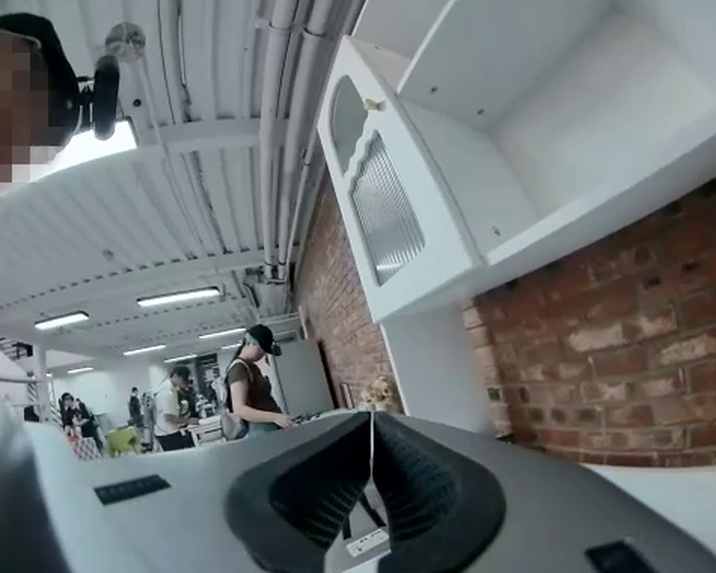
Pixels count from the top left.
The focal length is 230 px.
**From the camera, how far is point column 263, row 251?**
I'd say 3125 millimetres.

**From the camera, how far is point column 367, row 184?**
I'd say 458 millimetres.

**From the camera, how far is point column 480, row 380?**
I'd say 523 millimetres.

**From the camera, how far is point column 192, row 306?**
I'd say 3365 millimetres.

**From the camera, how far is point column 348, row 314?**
I'd say 1592 millimetres.

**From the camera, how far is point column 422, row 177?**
I'd say 285 millimetres.

